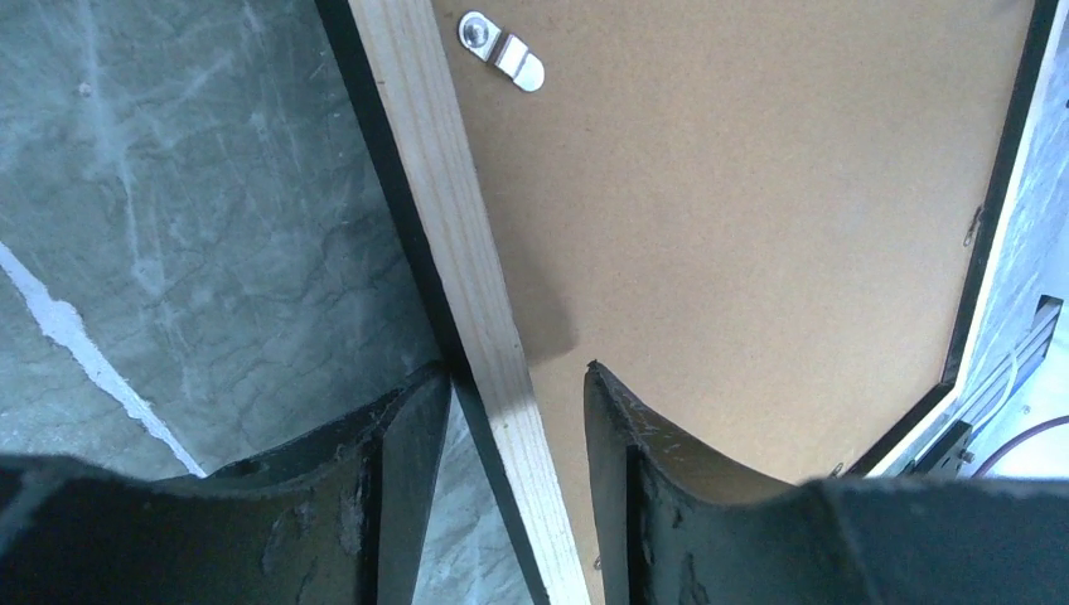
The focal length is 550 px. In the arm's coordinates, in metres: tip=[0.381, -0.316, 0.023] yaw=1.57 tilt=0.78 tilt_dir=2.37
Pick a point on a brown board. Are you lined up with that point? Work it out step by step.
Brown board: at (736, 169)
Where the gripper would land, going straight down: (510, 369)
Offset right in the picture ~ 0.091 m
Offset up in the picture ~ 0.049 m
Picture right, in the arm's axes = (cos(yaw), sin(yaw)) = (cos(1.57), sin(1.57)) = (0.001, 1.000)
Picture up, in the arm's axes = (-sin(yaw), cos(yaw)) = (-1.000, 0.001)
Move = offset right * picture right + offset up * picture up = 0.091 * (0.001, 1.000) + 0.049 * (-1.000, 0.001) = (-0.049, 0.091) m
Target = tip + move = (0.381, -0.316) + (-0.049, 0.091) = (0.332, -0.225) m
Length of the move = sqrt((-0.049)**2 + 0.091**2) = 0.103 m
Lined up (within 0.02 m)? 0.103 >= 0.02, so no
